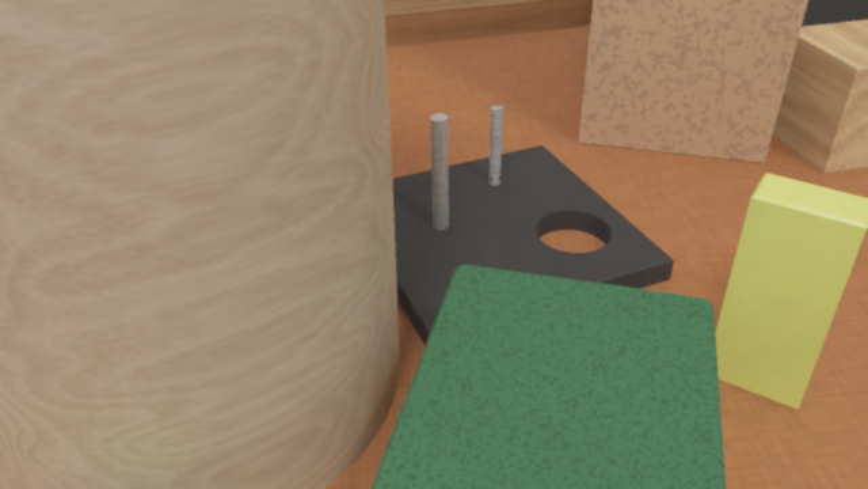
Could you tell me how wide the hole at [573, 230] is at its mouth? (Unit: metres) 0.03
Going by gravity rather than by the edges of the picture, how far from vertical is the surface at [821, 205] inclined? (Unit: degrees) 88
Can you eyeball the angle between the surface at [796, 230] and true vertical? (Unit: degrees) 0
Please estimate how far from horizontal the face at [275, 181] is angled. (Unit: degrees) 89
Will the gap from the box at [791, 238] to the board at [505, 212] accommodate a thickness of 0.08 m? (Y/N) N
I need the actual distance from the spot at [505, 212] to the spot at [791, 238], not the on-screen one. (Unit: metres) 0.12
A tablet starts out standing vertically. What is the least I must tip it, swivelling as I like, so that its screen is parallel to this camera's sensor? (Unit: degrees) 35
